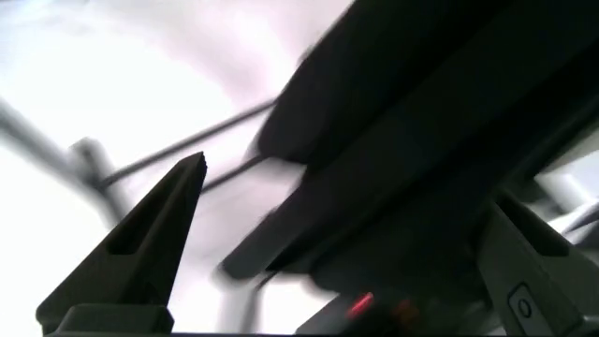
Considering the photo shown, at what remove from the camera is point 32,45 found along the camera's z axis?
90.0cm

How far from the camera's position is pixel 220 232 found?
0.77m

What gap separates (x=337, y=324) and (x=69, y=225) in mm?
658

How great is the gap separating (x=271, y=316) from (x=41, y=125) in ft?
2.62

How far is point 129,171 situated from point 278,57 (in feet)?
1.95

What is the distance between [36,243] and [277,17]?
998 mm

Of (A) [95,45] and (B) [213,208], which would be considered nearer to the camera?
(B) [213,208]

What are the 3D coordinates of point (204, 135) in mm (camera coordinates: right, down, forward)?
(-267, -97, 868)

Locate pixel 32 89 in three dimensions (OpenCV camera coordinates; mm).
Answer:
(-747, -225, 842)

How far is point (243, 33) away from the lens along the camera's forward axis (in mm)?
1059

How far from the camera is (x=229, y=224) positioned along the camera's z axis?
778mm

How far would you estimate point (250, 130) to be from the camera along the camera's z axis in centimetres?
90.2

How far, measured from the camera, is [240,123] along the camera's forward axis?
904 millimetres

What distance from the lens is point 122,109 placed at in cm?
86.4

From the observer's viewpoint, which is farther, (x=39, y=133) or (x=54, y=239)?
(x=39, y=133)

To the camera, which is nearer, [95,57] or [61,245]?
[61,245]

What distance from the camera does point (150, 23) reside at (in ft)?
3.31

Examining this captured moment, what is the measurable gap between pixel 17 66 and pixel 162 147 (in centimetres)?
49.3

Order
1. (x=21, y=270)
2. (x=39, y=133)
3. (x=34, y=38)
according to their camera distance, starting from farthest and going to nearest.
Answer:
1. (x=34, y=38)
2. (x=39, y=133)
3. (x=21, y=270)

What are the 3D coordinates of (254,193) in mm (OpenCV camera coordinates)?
(-118, 65, 822)

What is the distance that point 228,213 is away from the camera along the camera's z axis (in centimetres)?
78.8

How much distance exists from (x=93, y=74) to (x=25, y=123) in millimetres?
219

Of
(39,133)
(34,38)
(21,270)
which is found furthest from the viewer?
(34,38)
